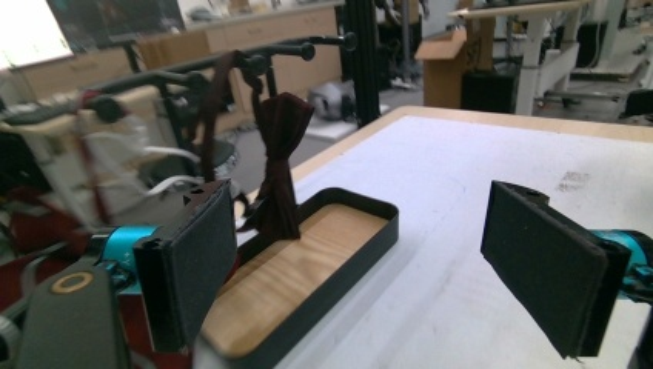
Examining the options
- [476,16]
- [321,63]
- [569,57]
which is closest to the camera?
[476,16]

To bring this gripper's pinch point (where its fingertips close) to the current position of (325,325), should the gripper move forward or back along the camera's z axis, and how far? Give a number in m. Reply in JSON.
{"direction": "forward", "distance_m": 0.139}

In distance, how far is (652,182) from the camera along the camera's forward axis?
0.350 metres

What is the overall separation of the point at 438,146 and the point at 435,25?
371.5cm

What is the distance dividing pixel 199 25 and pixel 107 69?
2.370ft

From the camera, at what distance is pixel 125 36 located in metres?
1.507

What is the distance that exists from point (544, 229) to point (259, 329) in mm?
220

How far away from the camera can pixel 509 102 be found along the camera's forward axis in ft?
6.511

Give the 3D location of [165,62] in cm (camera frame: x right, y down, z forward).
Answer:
(-64.5, -49.0, 133.9)

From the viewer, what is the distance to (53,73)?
5.981ft

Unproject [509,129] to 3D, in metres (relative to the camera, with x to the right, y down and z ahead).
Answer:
(0.284, -0.083, 0.513)

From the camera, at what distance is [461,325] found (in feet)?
0.773

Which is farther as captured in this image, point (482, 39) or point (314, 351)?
point (482, 39)

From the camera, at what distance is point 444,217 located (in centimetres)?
34.5

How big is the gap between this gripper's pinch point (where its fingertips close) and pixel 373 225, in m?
0.230

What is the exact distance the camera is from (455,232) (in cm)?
32.2

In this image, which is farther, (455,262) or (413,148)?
(413,148)

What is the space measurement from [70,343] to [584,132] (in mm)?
623

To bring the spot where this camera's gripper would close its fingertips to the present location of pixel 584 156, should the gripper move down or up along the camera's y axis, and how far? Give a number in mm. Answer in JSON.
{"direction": "up", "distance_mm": 41}

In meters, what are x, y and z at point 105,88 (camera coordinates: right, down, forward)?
(-0.123, -0.053, 0.185)

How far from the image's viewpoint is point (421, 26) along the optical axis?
11.766ft

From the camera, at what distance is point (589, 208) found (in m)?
0.327

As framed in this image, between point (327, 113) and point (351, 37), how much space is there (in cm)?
221.7

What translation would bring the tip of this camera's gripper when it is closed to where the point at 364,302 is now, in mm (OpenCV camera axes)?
(20, 88, 153)

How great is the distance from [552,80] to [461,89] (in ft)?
1.735

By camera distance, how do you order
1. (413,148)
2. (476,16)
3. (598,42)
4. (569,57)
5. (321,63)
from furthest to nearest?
1. (321,63)
2. (598,42)
3. (569,57)
4. (476,16)
5. (413,148)
